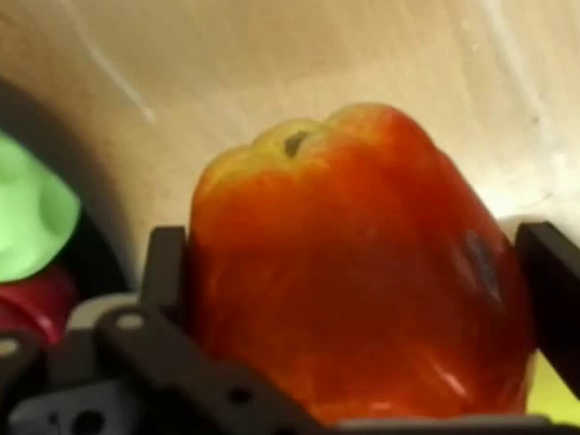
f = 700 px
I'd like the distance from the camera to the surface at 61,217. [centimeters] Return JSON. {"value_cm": 21}
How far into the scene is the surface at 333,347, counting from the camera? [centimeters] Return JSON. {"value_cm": 13}
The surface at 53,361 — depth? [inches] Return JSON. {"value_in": 4}
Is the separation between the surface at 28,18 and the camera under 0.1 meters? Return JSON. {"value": false}
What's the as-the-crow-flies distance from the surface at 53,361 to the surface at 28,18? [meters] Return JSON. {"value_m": 0.17}
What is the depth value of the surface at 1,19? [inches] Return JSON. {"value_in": 10}
